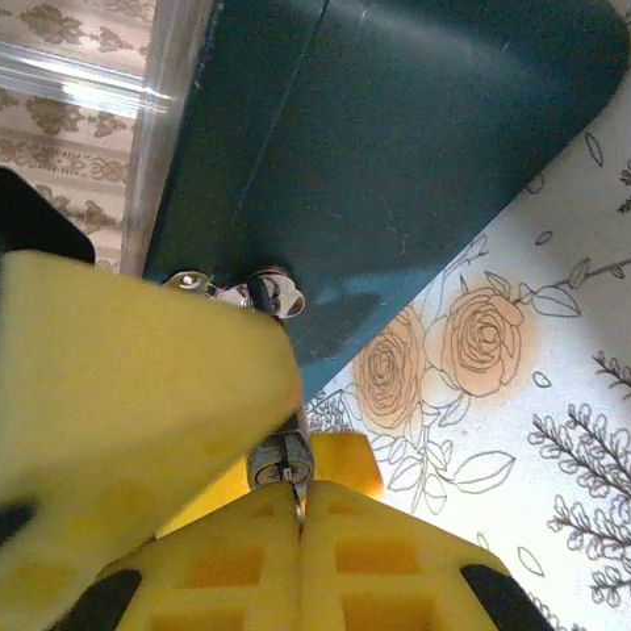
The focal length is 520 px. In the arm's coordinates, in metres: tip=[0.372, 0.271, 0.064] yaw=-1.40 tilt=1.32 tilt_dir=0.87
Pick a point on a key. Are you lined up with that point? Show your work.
Key: pixel (280, 460)
Spot straight below the gripper: (509, 508)
Gap right in the picture: about 0.000 m
Gap up in the picture: about 0.009 m
Picture right, in the arm's axes = (cos(yaw), sin(yaw)) = (cos(-1.40), sin(-1.40)) = (0.170, -0.985)
Picture up, in the arm's axes = (-sin(yaw), cos(yaw)) = (0.985, 0.170)
Move = gap right * picture right + gap up * picture up = 0.000 * (0.170, -0.985) + 0.009 * (0.985, 0.170) = (0.009, 0.002) m
Target = tip + move = (0.372, 0.271) + (0.009, 0.002) = (0.381, 0.273) m
Distance to move = sqrt(0.009^2 + 0.002^2) = 0.009 m
Lined up (within 0.02 m)? 0.009 < 0.02, so yes
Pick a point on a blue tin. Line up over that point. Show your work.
Blue tin: pixel (395, 158)
Spot straight below the gripper: (509, 508)
Gap right in the picture: about 0.026 m, after correcting for the viewing angle (in raw pixels, the point is left of the landing spot)
Gap up in the picture: about 0.062 m
Picture right, in the arm's axes = (cos(yaw), sin(yaw)) = (cos(-1.40), sin(-1.40)) = (0.170, -0.985)
Picture up, in the arm's axes = (-sin(yaw), cos(yaw)) = (0.985, 0.170)
Move = gap right * picture right + gap up * picture up = 0.026 * (0.170, -0.985) + 0.062 * (0.985, 0.170) = (0.065, -0.015) m
Target = tip + move = (0.372, 0.271) + (0.065, -0.015) = (0.437, 0.256) m
Distance to move = sqrt(0.065^2 + (-0.015)^2) = 0.067 m
Already lined up (within 0.02 m)? 0.067 >= 0.02, so no
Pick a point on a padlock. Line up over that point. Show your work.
Padlock: pixel (267, 292)
Spot straight below the gripper: (509, 508)
Gap right in the picture: about -0.010 m
Gap up in the picture: about 0.047 m
Picture right, in the arm's axes = (cos(yaw), sin(yaw)) = (cos(-1.40), sin(-1.40)) = (0.170, -0.985)
Picture up, in the arm's axes = (-sin(yaw), cos(yaw)) = (0.985, 0.170)
Move = gap right * picture right + gap up * picture up = -0.010 * (0.170, -0.985) + 0.047 * (0.985, 0.170) = (0.045, 0.018) m
Target = tip + move = (0.372, 0.271) + (0.045, 0.018) = (0.417, 0.289) m
Distance to move = sqrt(0.045^2 + 0.018^2) = 0.048 m
Already lined up (within 0.02 m)? 0.048 >= 0.02, so no
